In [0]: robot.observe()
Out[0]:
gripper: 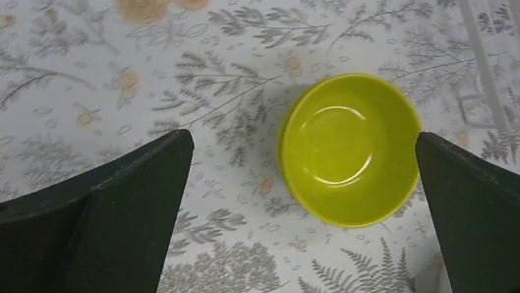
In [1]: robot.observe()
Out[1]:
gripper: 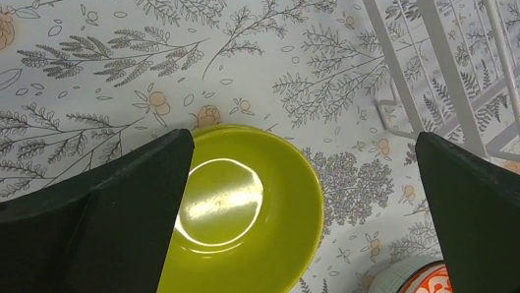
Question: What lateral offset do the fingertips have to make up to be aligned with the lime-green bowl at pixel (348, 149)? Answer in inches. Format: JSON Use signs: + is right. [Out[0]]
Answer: {"right_in": 1.4}

